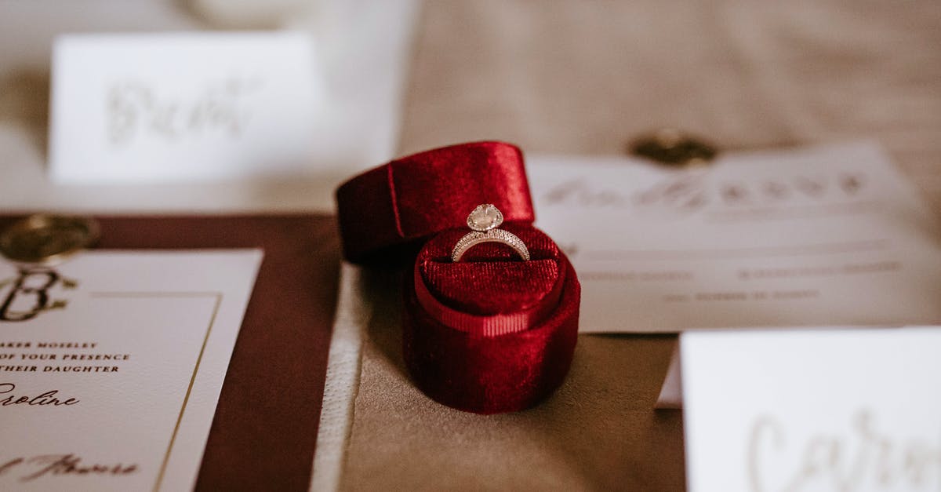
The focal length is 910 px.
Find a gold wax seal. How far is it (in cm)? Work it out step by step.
Pixel: (673, 148)
Edge pixels: (630, 144), (717, 153)
Size in pixels = √((717 − 630)² + (153 − 144)²) = 87 px
Actual size ≈ 3.1 cm
Depth = focal length × actual size ÷ size in pixels = 910 × 3.1 ÷ 87 = 32.4 cm
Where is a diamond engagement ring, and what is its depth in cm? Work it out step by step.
Pixel: (488, 233)
Edge pixels: (461, 238), (522, 240)
Size in pixels = √((522 − 461)² + (240 − 238)²) = 61 px
Actual size ≈ 1.4 cm
Depth = focal length × actual size ÷ size in pixels = 910 × 1.4 ÷ 61 = 20.9 cm
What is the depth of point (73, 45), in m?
0.299
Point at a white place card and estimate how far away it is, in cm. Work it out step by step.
Pixel: (180, 106)
Edge pixels: (51, 113), (320, 100)
Size in pixels = √((320 − 51)² + (113 − 100)²) = 269 px
Actual size ≈ 8.9 cm
Depth = focal length × actual size ÷ size in pixels = 910 × 8.9 ÷ 269 = 30.1 cm
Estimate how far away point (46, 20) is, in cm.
40.2
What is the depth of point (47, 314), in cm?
24.5
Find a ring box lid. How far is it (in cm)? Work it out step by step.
Pixel: (428, 198)
Edge pixels: (339, 226), (524, 168)
Size in pixels = √((524 − 339)² + (226 − 168)²) = 194 px
Actual size ≈ 5.0 cm
Depth = focal length × actual size ÷ size in pixels = 910 × 5.0 ÷ 194 = 23.5 cm
